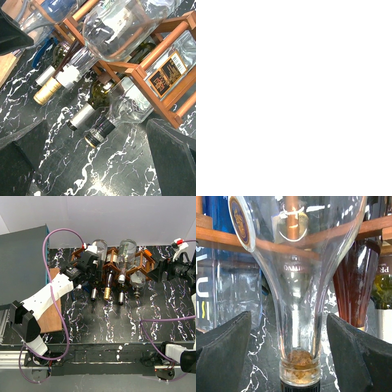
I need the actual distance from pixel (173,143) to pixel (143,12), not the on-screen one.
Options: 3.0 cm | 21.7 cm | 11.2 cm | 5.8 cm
21.7 cm
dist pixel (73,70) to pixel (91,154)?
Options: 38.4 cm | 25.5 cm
25.5 cm
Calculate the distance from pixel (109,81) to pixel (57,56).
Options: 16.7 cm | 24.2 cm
16.7 cm
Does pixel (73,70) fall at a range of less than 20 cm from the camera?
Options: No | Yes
No
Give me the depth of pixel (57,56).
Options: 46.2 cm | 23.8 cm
46.2 cm
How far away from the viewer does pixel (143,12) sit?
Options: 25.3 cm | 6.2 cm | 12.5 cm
25.3 cm
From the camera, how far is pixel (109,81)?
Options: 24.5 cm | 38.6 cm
38.6 cm
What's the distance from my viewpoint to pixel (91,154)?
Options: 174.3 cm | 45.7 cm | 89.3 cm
45.7 cm
